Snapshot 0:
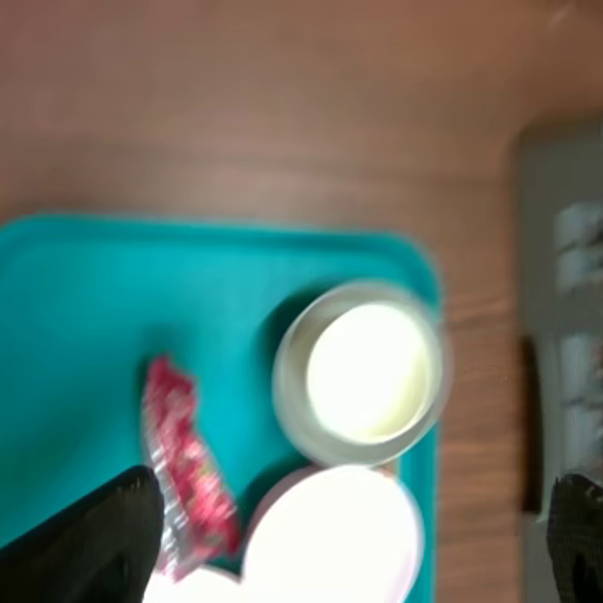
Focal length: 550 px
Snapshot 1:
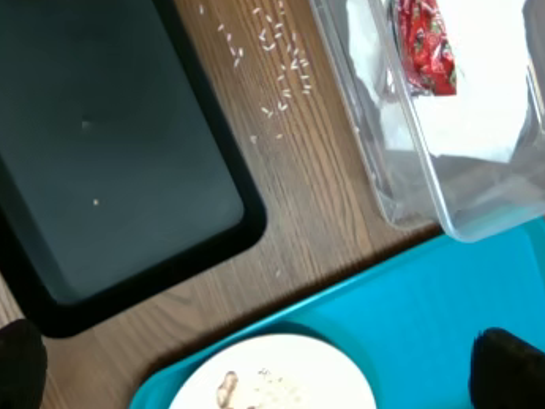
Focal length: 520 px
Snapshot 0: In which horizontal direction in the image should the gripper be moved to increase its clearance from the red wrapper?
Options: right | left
right
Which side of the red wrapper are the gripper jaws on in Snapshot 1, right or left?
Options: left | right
left
